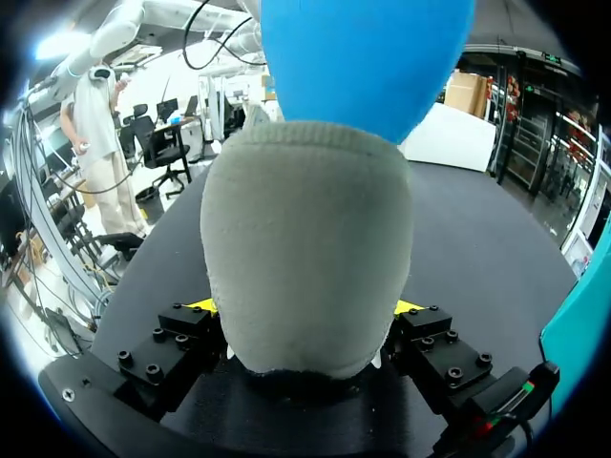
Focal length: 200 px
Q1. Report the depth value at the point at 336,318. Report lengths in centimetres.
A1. It's 5.1 cm away.

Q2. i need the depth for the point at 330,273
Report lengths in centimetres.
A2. The depth is 4.8 cm.

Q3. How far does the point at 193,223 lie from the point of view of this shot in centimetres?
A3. Roughly 20.7 cm from the viewpoint.

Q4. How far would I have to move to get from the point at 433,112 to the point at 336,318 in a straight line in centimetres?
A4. That's roughly 44.6 cm.

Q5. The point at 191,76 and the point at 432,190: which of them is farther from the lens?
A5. The farther one is the point at 191,76.

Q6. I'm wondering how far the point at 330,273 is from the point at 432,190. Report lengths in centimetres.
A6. They're about 31.1 cm apart.

